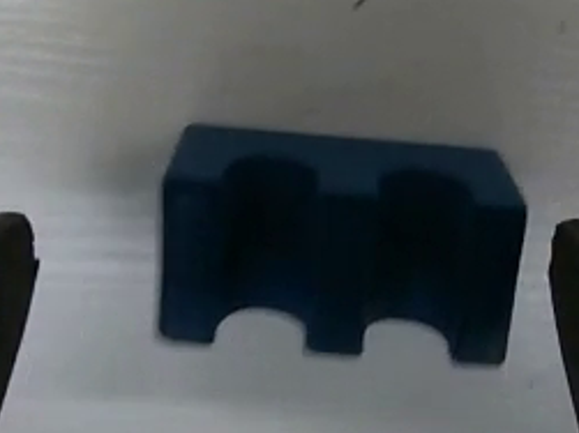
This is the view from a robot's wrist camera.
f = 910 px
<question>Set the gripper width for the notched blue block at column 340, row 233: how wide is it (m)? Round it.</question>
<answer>about 0.04 m</answer>
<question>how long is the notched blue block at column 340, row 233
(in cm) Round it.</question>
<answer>about 6 cm</answer>
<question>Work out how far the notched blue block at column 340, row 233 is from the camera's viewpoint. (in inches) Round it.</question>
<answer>about 6 in</answer>
